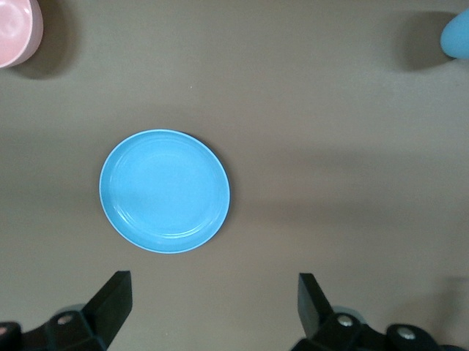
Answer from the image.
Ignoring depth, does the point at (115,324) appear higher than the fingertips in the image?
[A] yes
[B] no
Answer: B
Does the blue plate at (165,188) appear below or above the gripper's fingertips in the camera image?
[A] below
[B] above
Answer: B
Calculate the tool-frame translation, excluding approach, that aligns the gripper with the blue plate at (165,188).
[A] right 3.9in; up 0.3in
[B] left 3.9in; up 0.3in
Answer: B
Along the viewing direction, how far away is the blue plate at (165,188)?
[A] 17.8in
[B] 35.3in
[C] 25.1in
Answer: A
